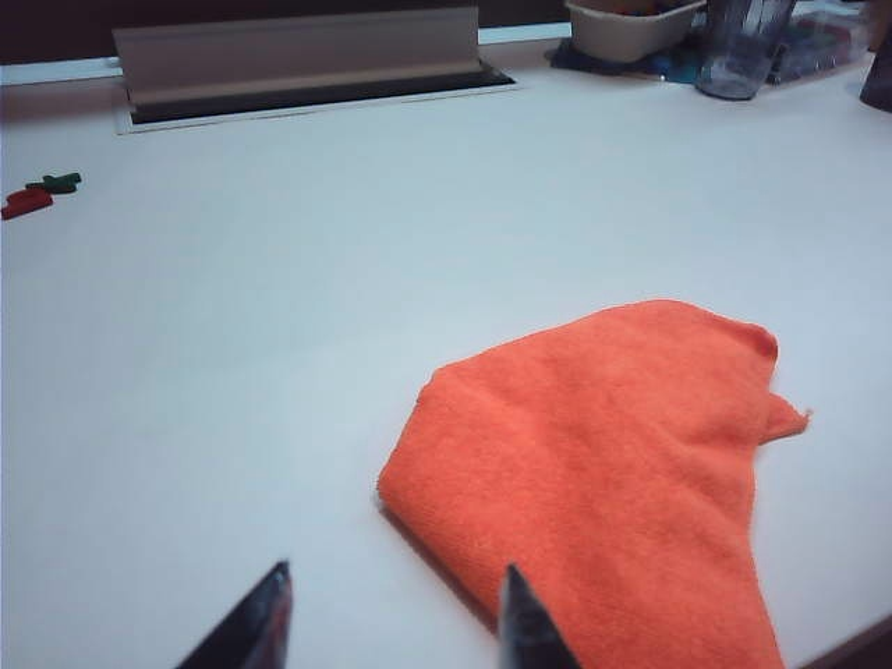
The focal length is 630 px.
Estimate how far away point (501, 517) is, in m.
0.24
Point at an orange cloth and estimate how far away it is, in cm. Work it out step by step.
Pixel: (580, 453)
Edges: (390, 459), (751, 497)
Apparent size = sqrt((751 - 390)**2 + (497 - 459)**2) = 363 px
Real size ~ 14.5 cm
Distance from the camera = focal length * real size / apparent size = 630 * 14.5 / 363 = 25.2 cm
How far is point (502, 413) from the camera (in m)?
0.28
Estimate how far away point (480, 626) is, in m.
0.22
